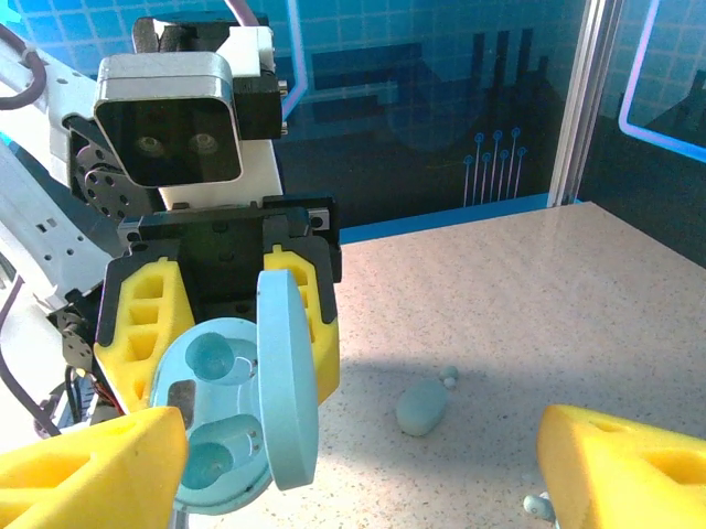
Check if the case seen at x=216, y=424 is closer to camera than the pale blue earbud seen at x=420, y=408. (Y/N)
Y.
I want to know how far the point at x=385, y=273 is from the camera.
67 centimetres.
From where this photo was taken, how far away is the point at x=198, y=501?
11 centimetres.
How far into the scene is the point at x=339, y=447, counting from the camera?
42 centimetres.
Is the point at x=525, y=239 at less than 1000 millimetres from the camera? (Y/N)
Y.
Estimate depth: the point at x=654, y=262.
64 centimetres.
